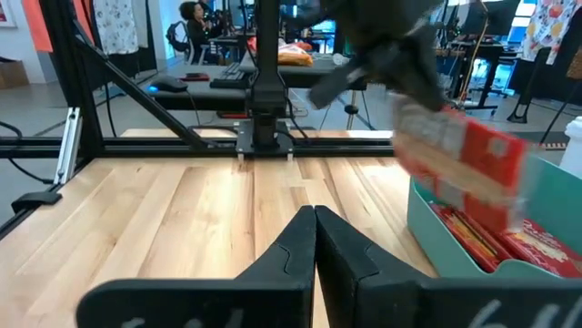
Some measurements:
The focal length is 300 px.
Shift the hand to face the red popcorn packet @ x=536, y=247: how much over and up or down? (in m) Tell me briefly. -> 0.269 metres right and 0.146 metres down in the tool frame.
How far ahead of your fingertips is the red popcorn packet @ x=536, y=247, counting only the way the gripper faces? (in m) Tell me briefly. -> Around 0.180 metres to go.
